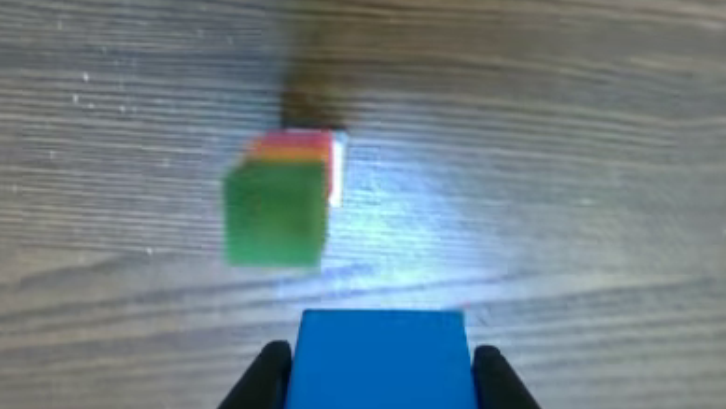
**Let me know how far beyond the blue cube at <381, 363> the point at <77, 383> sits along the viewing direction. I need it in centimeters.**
Roughly 21.9cm.

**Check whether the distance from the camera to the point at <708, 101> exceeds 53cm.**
No.

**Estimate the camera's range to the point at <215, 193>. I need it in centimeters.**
The depth is 27.4cm.

